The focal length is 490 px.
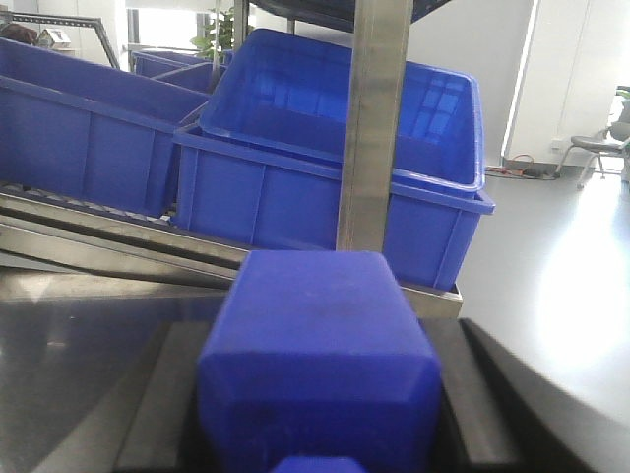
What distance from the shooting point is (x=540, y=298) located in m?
2.32

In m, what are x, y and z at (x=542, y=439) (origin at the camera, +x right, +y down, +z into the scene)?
(0.041, 0.039, 0.088)

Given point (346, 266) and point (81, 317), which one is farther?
point (81, 317)

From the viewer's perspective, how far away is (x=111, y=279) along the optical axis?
0.69 meters

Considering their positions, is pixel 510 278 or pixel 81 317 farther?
pixel 510 278

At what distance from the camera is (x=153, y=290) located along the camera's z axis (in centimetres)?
67.4

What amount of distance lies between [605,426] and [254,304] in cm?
6.5

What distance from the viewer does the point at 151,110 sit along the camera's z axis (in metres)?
1.00

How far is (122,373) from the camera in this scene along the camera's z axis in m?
0.51

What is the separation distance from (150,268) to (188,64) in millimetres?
799

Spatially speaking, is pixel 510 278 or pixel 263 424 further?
pixel 510 278

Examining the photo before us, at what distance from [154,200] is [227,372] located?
0.76 metres

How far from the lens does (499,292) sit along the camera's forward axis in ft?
7.73

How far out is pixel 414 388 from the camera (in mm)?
76

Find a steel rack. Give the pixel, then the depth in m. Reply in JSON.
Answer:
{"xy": [373, 129], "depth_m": 0.608}

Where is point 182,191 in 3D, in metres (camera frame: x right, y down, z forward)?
(-0.199, -0.042, 0.737)

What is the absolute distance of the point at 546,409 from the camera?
0.09 m

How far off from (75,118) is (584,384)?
177.8 centimetres
